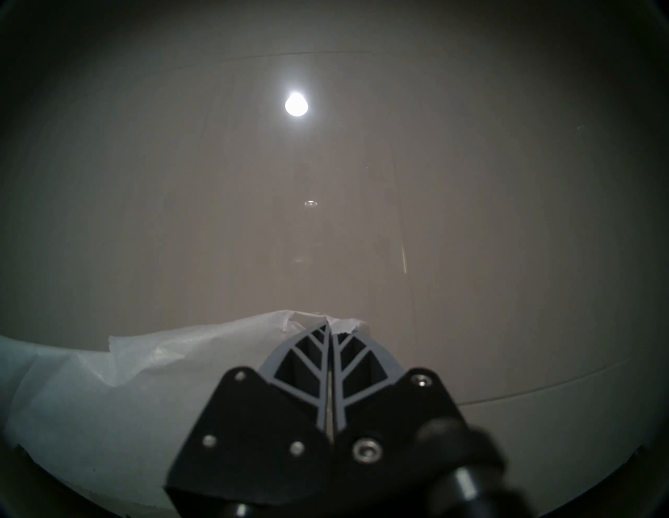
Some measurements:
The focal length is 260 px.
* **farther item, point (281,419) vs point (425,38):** point (425,38)
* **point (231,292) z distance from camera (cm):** 30.6
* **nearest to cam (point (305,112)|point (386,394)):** point (386,394)
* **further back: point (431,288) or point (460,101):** point (460,101)
